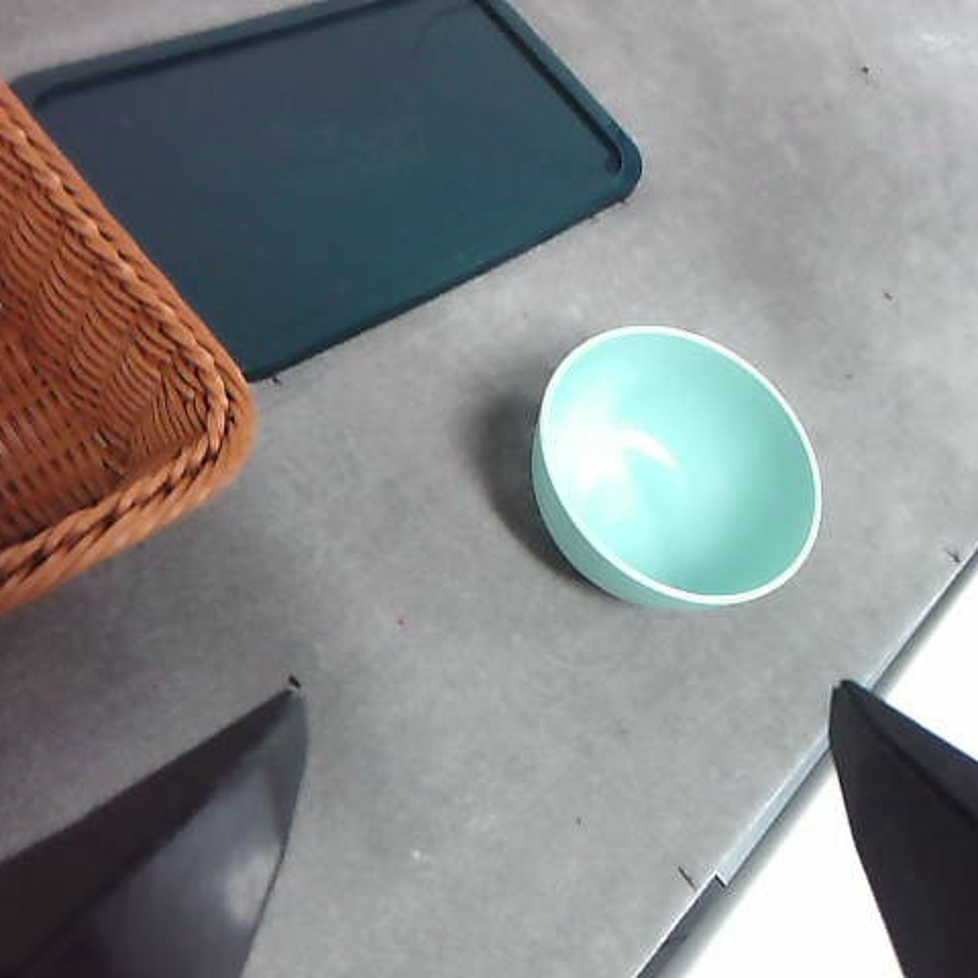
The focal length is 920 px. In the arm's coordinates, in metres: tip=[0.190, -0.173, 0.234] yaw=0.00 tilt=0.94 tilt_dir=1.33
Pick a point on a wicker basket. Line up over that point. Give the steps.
Wicker basket: at (92, 412)
Spot straight below the gripper: (371, 917)
Offset right in the image ≈ -0.116 m
Offset up in the image ≈ 0.153 m
Image right, in the arm's axes = (cos(yaw), sin(yaw)) = (cos(0.00), sin(0.00)) = (1.000, 0.000)
Image up, in the arm's axes = (-sin(yaw), cos(yaw)) = (0.000, 1.000)
Move = offset right × image right + offset up × image up = -0.116 × (1.000, 0.000) + 0.153 × (0.000, 1.000) = (-0.116, 0.153) m
New position = tip + move = (0.190, -0.173) + (-0.116, 0.153) = (0.074, -0.020) m
Length of the move = √((-0.116)² + 0.153²) = 0.192 m
Lined up before the move (within 0.02 m)? 0.192 ≥ 0.02, so no
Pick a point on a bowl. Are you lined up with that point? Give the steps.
Bowl: at (675, 469)
Spot straight below the gripper: (371, 917)
Offset right in the image ≈ 0.115 m
Offset up in the image ≈ 0.186 m
Image right, in the arm's axes = (cos(yaw), sin(yaw)) = (cos(0.00), sin(0.00)) = (1.000, 0.000)
Image up, in the arm's axes = (-sin(yaw), cos(yaw)) = (0.000, 1.000)
Move = offset right × image right + offset up × image up = 0.115 × (1.000, 0.000) + 0.186 × (0.000, 1.000) = (0.115, 0.186) m
New position = tip + move = (0.190, -0.173) + (0.115, 0.186) = (0.305, 0.013) m
Length of the move = √(0.115² + 0.186²) = 0.219 m
Lined up (within 0.02 m)? 0.219 ≥ 0.02, so no
